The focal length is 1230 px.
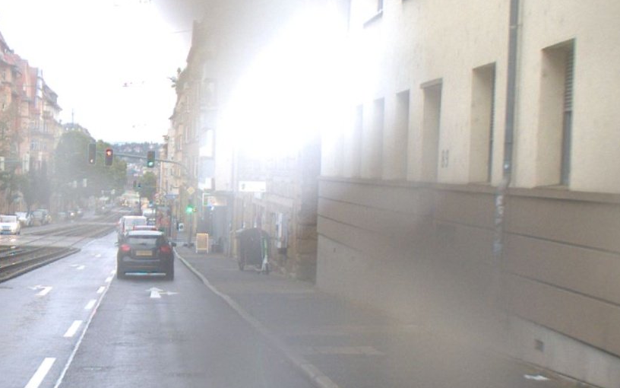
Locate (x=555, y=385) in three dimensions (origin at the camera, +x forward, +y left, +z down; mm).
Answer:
(11914, -2295, 1718)

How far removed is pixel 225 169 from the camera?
2792 inches

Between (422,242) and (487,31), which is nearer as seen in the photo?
(487,31)

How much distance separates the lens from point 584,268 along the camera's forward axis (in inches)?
473

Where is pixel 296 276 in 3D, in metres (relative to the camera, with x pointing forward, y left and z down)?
(35.42, 0.40, 2.25)

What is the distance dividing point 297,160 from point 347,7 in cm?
905

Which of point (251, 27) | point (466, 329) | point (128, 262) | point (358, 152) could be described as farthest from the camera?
point (251, 27)

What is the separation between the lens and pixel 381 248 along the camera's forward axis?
872 inches

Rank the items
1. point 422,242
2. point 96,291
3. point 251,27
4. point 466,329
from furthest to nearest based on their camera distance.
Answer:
point 251,27, point 96,291, point 422,242, point 466,329

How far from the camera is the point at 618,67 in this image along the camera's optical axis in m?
11.5

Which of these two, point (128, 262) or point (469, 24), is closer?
point (469, 24)

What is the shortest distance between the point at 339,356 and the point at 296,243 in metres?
22.5

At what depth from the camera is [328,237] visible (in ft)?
94.4

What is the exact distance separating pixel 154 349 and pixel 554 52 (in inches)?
235

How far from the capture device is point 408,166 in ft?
69.3

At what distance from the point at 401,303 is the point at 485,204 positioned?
5.19 meters

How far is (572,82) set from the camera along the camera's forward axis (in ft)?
44.5

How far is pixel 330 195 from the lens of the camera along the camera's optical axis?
2889cm

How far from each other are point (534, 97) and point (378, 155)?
976 cm

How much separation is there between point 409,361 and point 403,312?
6144mm

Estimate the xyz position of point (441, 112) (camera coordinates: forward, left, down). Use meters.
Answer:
(19.20, -1.98, -1.19)

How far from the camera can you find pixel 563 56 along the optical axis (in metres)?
13.6
